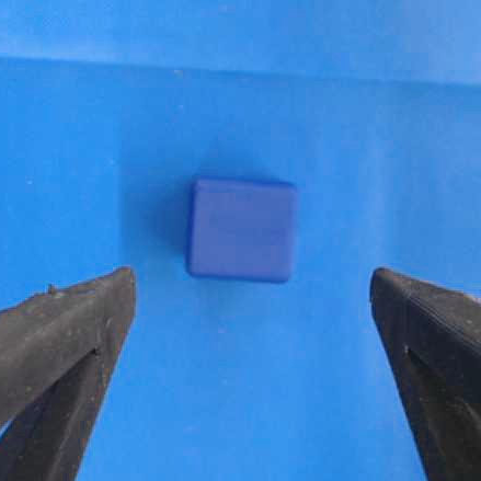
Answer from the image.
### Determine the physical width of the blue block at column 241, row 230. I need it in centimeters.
That'd be about 4.0 centimeters.

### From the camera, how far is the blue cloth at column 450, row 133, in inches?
About 12.0 inches from the camera.

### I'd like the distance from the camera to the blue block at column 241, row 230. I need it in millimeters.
263 millimeters, roughly.

